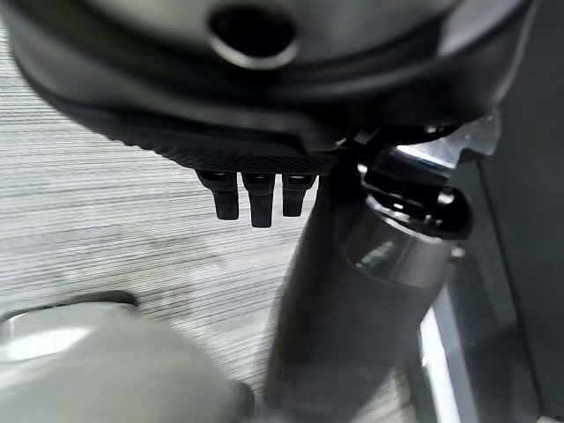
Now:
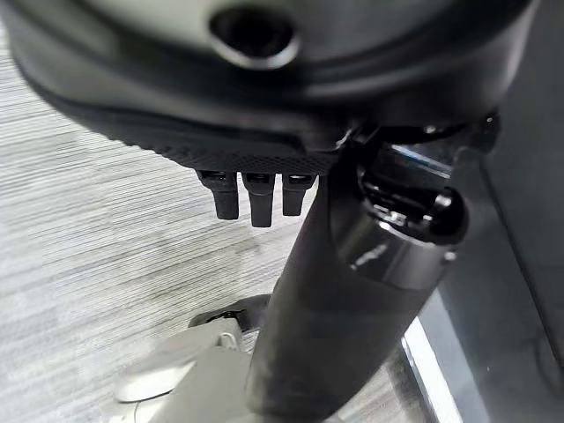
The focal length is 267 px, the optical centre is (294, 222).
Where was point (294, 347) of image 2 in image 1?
on the gripper
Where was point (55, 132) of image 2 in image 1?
hidden
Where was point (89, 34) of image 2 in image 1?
on the gripper
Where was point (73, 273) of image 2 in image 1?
[135, 196]
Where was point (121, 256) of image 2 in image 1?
[177, 191]
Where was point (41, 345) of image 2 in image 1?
[95, 252]
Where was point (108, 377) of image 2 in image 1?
[150, 293]
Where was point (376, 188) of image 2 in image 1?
on the gripper
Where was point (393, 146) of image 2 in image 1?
on the gripper
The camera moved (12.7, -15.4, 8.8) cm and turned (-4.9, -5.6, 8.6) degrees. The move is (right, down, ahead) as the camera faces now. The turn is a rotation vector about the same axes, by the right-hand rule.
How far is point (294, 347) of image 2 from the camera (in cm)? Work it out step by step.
Same point in image 1: it moves with the camera, so can't triangulate
Estimated depth ~ 8.7 cm
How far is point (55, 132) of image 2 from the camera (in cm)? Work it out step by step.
Same point in image 1: hidden, so can't triangulate
Estimated depth ~ 53.1 cm
